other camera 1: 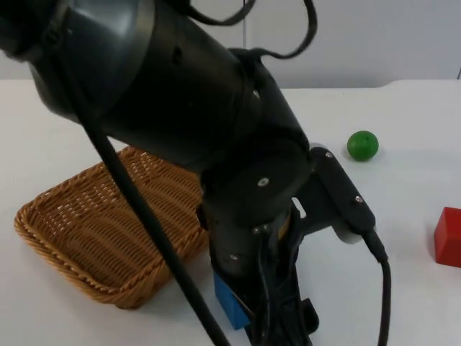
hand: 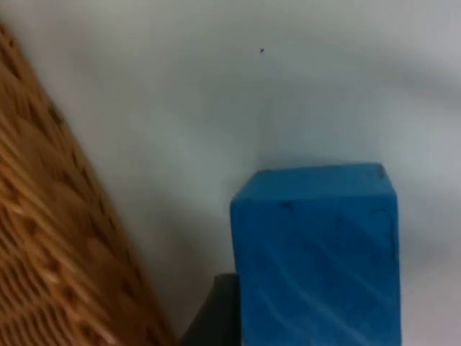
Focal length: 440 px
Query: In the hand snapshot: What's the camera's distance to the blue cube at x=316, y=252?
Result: Around 12.7 cm.
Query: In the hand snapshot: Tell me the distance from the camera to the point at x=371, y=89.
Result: Estimated at 15.8 cm.
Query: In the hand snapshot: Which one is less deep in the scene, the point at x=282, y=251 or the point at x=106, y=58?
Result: Pretty sure it's the point at x=282, y=251.
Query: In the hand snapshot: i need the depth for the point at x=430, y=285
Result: Somewhere near 16.7 cm.
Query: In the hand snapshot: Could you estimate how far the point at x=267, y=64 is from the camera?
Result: The depth is 16.6 cm.
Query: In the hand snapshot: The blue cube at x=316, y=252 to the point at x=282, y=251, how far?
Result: Looks like 1.0 cm.
